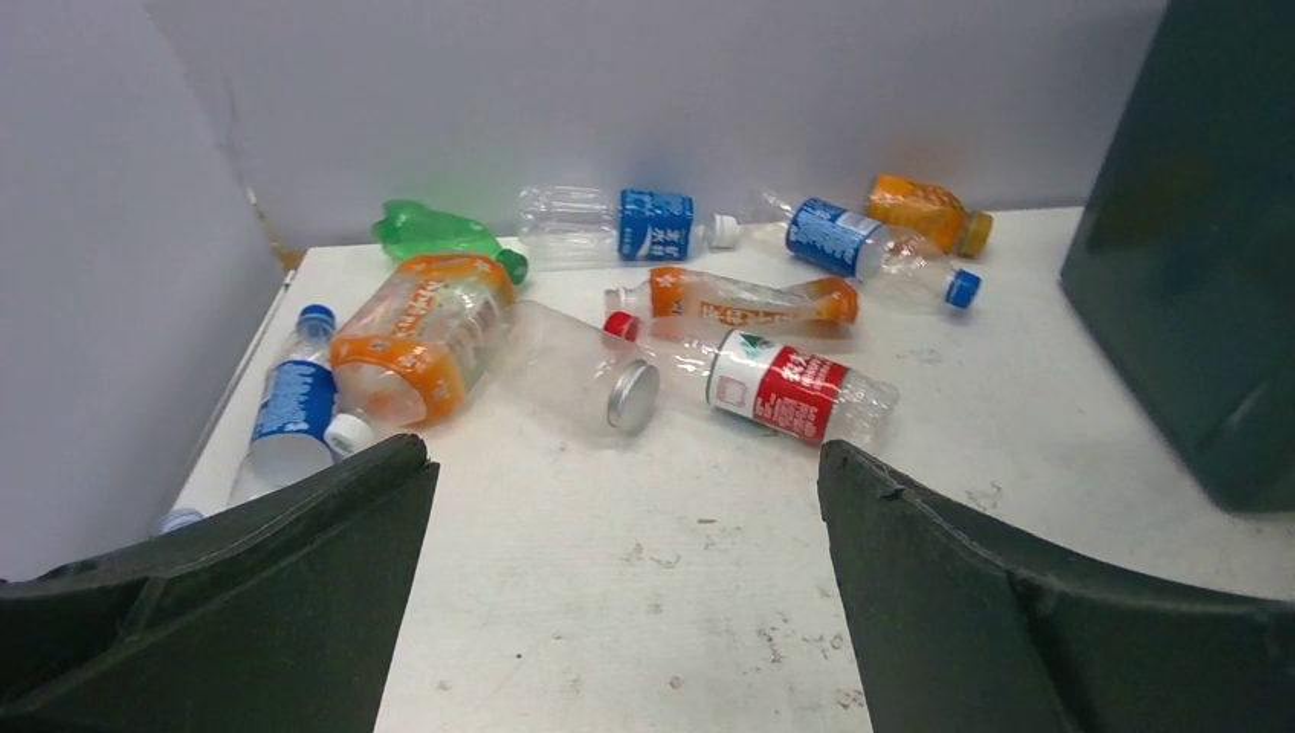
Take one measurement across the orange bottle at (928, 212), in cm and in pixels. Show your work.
True size ≈ 11.6 cm
Opposite edges: (873, 186), (985, 239)
Apparent size = sqrt((985 - 873)^2 + (239 - 186)^2) = 124 px
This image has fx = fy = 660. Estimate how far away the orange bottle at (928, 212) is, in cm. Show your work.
Depth = focal length * true size / apparent size = 660 * 11.6 / 124 = 61.7 cm
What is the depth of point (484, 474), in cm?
49.1
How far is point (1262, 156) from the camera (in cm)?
37.9
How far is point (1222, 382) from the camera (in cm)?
41.5
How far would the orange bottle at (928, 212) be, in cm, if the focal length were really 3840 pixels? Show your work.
Depth = focal length * true size / apparent size = 3840 * 11.6 / 124 = 359.2 cm
